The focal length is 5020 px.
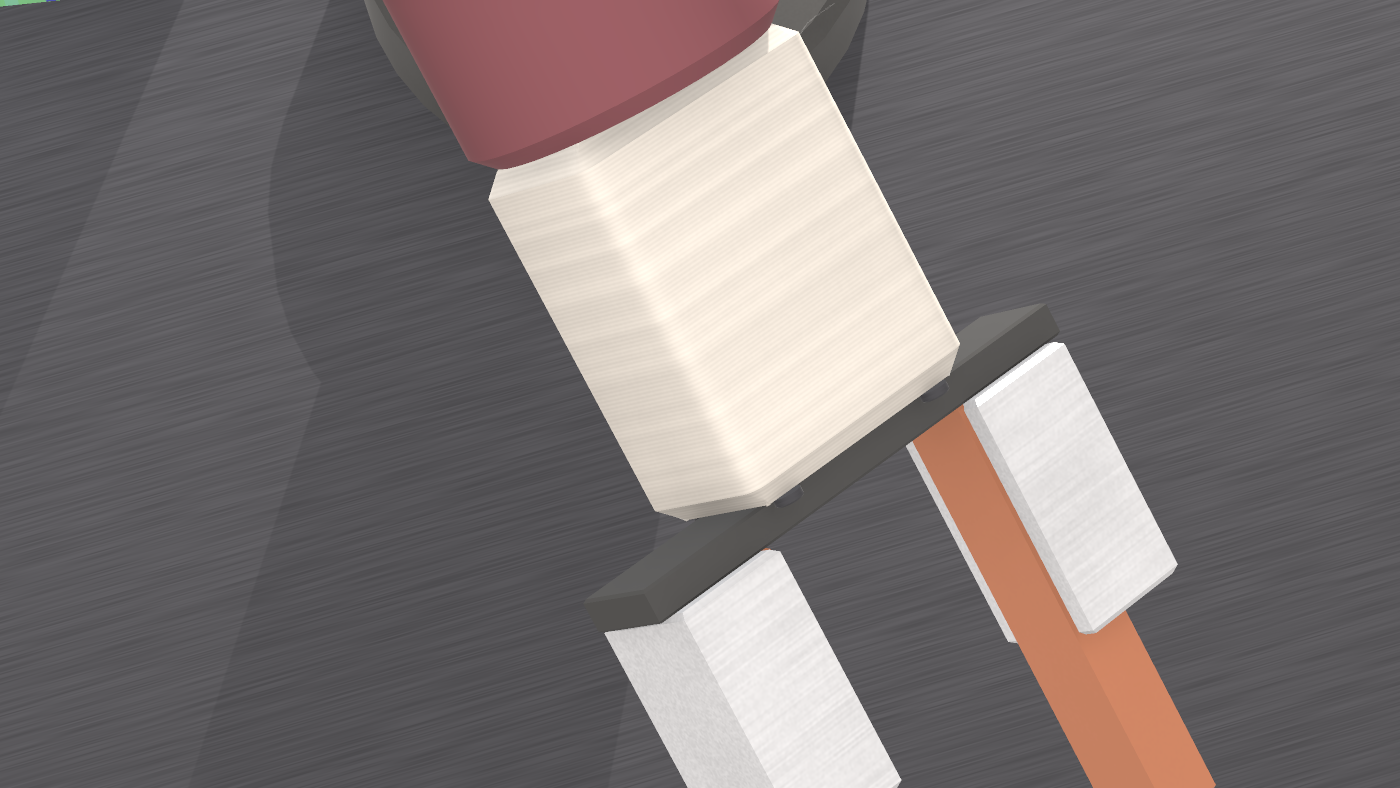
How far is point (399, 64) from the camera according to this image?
4.170 feet

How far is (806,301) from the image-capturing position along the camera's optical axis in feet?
2.560

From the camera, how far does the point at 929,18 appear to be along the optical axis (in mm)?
1288

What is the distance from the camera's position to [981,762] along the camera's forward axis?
3.980ft

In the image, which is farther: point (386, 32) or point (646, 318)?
point (386, 32)

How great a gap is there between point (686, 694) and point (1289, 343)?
0.505 metres

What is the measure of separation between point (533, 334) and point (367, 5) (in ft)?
0.320

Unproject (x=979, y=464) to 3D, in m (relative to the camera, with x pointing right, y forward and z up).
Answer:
(0.045, 0.807, -0.011)

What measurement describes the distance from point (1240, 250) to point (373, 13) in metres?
0.227

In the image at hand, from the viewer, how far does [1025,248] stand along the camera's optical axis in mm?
1264

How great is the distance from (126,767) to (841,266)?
47.3 cm

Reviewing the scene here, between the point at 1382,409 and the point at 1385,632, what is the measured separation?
59 millimetres

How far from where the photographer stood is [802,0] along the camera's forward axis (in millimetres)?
1252

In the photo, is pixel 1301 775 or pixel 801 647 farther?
pixel 1301 775

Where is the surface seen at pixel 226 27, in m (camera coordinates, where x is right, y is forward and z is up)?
(-0.122, 1.290, 0.094)

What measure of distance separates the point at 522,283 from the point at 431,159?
42mm

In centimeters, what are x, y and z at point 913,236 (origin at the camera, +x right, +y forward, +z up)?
(5.4, 126.5, 4.0)

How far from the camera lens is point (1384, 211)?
1266 mm

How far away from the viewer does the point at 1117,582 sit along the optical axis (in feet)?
2.666

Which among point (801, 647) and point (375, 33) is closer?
point (801, 647)

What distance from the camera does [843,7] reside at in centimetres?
125.5
